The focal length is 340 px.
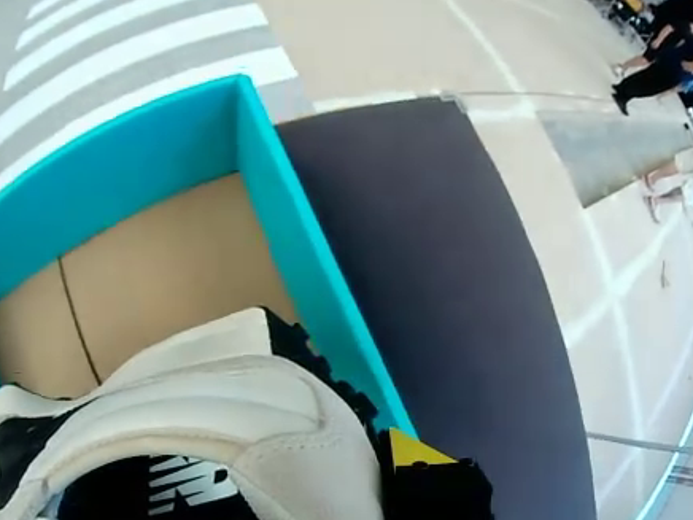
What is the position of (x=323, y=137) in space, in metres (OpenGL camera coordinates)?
(-0.027, 0.138, -0.359)

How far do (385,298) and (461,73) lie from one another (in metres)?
1.69

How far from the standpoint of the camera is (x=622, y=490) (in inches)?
52.32

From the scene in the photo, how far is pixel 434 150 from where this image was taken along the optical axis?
398 millimetres

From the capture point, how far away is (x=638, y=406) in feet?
4.79

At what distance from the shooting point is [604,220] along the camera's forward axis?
1662mm

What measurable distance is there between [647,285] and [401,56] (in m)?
2.28

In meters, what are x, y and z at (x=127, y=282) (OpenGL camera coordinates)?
(-0.205, -0.013, -0.266)

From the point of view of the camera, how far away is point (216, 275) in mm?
291

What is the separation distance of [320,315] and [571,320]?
1624 mm

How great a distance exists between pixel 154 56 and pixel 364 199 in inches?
52.52

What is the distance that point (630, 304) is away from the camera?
5.220ft

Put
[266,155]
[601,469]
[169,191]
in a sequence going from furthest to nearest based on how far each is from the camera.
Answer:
[601,469]
[169,191]
[266,155]

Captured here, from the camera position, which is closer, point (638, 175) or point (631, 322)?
point (631, 322)

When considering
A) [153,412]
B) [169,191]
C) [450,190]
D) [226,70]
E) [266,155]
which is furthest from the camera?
[226,70]

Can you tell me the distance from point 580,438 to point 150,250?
62.8 centimetres

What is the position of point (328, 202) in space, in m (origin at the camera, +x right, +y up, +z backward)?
(-0.019, 0.059, -0.342)

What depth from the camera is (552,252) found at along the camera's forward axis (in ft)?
4.67

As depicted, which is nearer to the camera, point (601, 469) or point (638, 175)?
point (601, 469)

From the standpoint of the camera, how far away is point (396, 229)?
356 millimetres

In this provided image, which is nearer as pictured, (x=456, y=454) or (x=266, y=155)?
(x=266, y=155)

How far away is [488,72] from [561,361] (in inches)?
71.83

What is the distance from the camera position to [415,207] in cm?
36.9
